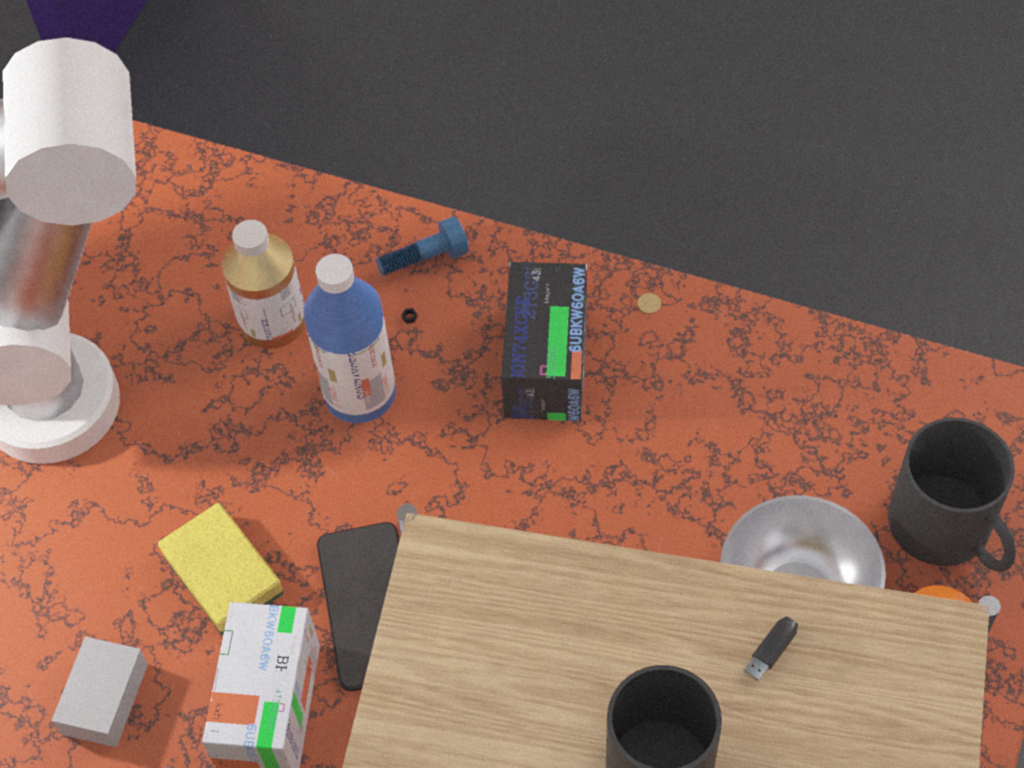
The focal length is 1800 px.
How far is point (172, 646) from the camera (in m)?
1.504
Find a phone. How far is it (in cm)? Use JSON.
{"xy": [356, 592], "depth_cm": 151.5}
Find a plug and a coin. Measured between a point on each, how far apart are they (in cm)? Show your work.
Plug: at (771, 648), depth ~ 118.3 cm
Coin: at (649, 303), depth ~ 166.4 cm
Difference in the image plane ~ 25.2 cm
Depth difference = 166.4 - 118.3 = 48.1 cm
Distance = sqrt(difference in the image plane**2 + depth difference**2) = sqrt(25.2**2 + 48.1**2) = 54.3 cm
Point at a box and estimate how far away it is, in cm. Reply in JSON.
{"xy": [262, 687], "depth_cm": 140.0}
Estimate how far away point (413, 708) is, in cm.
118.1
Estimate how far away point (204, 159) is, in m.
1.775
